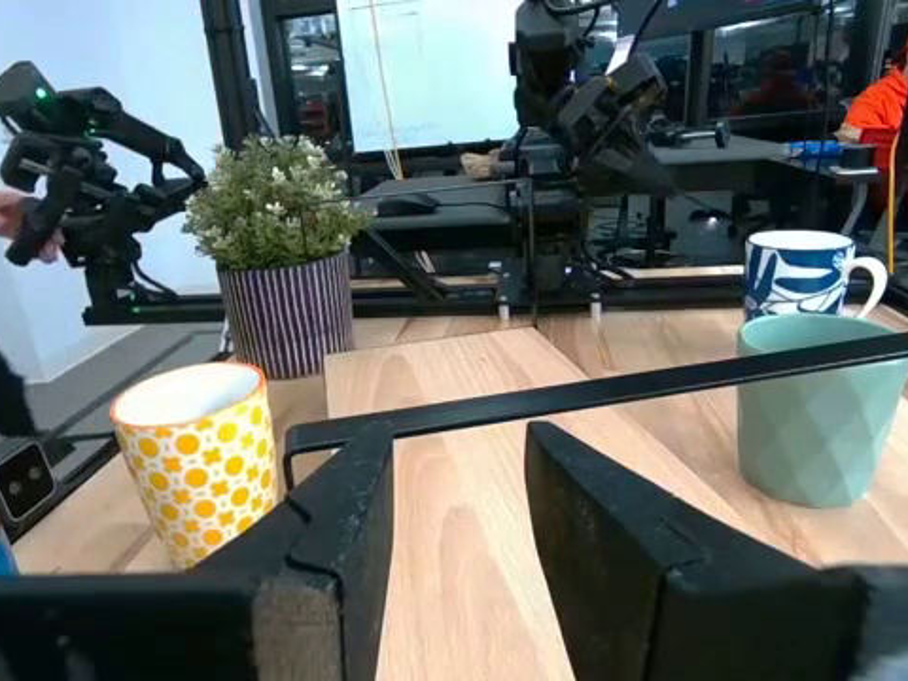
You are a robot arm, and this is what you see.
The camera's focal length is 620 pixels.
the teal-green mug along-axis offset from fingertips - 213 mm.
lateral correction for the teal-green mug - Right.
